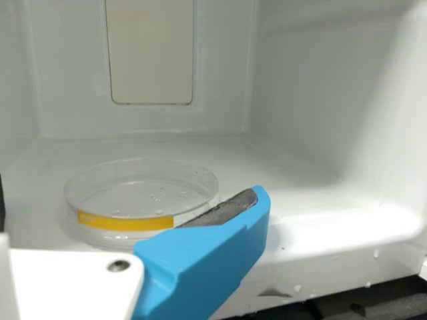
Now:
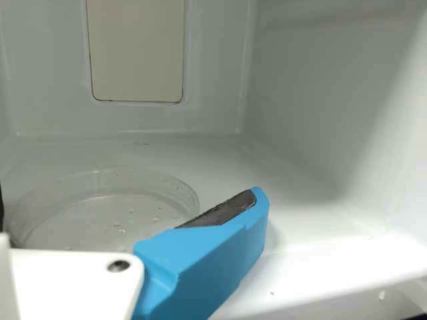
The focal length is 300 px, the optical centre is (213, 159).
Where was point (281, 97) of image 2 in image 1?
[284, 96]
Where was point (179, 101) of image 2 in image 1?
[189, 103]
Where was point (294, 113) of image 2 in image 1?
[295, 109]
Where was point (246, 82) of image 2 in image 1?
[251, 85]
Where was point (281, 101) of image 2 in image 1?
[283, 100]
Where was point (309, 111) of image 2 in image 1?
[309, 106]
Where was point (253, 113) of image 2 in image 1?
[257, 113]
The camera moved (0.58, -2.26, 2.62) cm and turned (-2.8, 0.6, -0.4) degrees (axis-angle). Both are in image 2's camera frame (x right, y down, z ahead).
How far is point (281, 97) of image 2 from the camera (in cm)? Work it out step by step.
Same point in image 1: (284, 96)
Lens distortion: small
Without the rotation = (284, 96) rotated by (2.8, -0.6, 0.4) degrees = (282, 81)
Parallax in y = 81 - 97 = -16 px
Pixels from centre = 81 - 159 = -78 px
Depth = (focal length · move down - pixels from centre · move ahead) / parallax = (300 · (-2.26) - (-78) · 2.62) / (-16) = (-678 - (-204.36)) / (-16) = -473.64 / (-16) = 29.6 cm
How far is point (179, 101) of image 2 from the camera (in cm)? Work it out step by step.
Same point in image 1: (189, 103)
Lens distortion: small
Without the rotation = (189, 103) rotated by (2.8, -0.6, 0.4) degrees = (186, 87)
Parallax in y = 87 - 101 = -14 px
Pixels from centre = 87 - 159 = -72 px
Depth = (focal length · move down - pixels from centre · move ahead) / parallax = (300 · (-2.26) - (-72) · 2.62) / (-14) = (-678 - (-188.64)) / (-14) = -489.36 / (-14) = 35.0 cm
